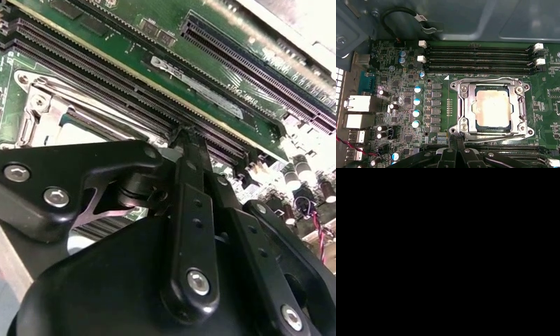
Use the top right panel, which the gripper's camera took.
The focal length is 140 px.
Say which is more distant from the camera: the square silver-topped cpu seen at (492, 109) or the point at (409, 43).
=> It's the point at (409, 43).
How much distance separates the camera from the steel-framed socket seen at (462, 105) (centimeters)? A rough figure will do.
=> I'd say 17 centimeters.
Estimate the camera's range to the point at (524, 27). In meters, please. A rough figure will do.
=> Roughly 0.16 meters from the viewpoint.
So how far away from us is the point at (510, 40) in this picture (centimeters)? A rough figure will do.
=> Somewhere near 19 centimeters.
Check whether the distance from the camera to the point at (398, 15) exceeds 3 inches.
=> Yes.
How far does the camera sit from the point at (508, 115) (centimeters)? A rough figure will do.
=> 17 centimeters or so.
